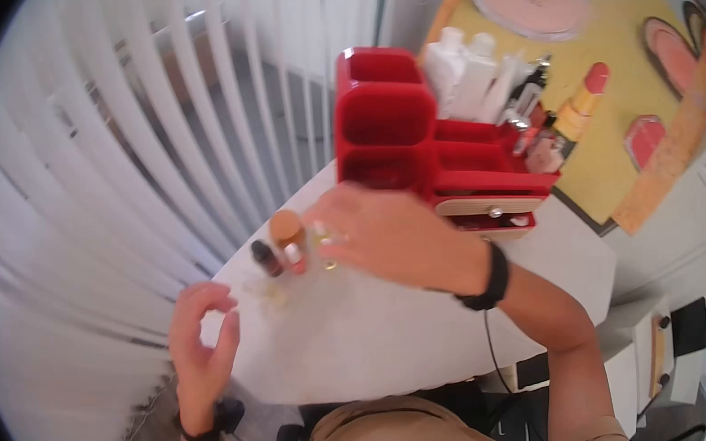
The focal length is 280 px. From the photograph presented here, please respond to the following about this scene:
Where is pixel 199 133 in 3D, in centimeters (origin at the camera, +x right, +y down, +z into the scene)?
(-37.9, -21.2, 57.2)

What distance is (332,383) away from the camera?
1.206ft

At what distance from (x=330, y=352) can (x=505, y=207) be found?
35.5 cm

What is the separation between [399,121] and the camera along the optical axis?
0.318 m

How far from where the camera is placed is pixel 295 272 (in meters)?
0.426

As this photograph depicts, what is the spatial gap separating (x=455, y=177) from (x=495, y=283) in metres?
0.169

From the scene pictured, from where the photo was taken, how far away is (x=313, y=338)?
1.279 ft

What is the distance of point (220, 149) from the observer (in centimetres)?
66.5

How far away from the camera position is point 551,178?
0.350 meters

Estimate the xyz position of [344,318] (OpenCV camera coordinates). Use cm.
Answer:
(-1.5, 15.1, 40.8)

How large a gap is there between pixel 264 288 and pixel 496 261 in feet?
1.108

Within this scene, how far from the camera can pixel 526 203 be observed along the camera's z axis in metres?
0.386

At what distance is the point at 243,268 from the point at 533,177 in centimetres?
48.4

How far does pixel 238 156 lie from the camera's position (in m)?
0.748

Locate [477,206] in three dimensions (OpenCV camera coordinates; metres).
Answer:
(0.185, -0.022, 0.383)

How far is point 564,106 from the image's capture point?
1.934 feet
